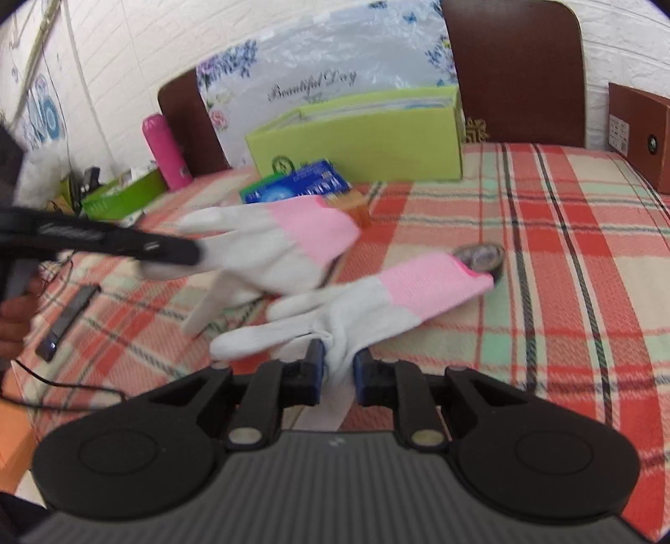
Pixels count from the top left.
Question: Using depth, how far is the green tray near (122, 199) from the pink bottle near (166, 151) in centimetres? No need to be exact. Spell it out.
Answer: fifteen centimetres

Question: Using depth, how far is the spot at pixel (281, 196) from the spot at pixel (586, 159) in centimetres? No need to be exact. Spell it out.
Answer: forty centimetres

Question: Using depth, how far is the spot at pixel (249, 163) from the spot at pixel (117, 263) in centimetres? No need to be exact. Spell it out.
Answer: thirty-four centimetres

